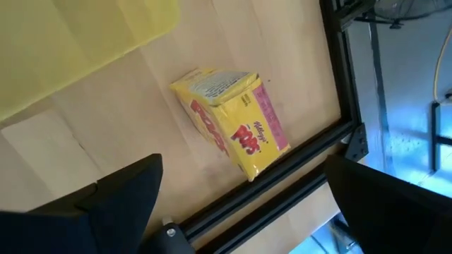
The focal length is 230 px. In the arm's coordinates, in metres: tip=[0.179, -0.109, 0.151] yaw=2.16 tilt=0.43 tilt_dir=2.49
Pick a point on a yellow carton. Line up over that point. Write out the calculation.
Yellow carton: pixel (233, 121)
Spot straight below the gripper: (174, 112)
Gap right in the picture: about 0.015 m
Gap up in the picture: about 0.012 m, ignoring height (the point only appears below the landing spot because of the viewpoint)
Picture right, in the arm's axes = (cos(yaw), sin(yaw)) = (cos(2.16), sin(2.16)) = (-0.556, 0.831)
Picture up, in the arm's axes = (-sin(yaw), cos(yaw)) = (-0.831, -0.556)
Move = gap right * picture right + gap up * picture up = 0.015 * (-0.556, 0.831) + 0.012 * (-0.831, -0.556) = (-0.018, 0.006) m
New position = tip + move = (0.179, -0.109) + (-0.018, 0.006) = (0.161, -0.103) m
Length of the move = sqrt((-0.018)^2 + 0.006^2) = 0.019 m
Already lined up (within 0.02 m)? 0.019 < 0.02, so yes
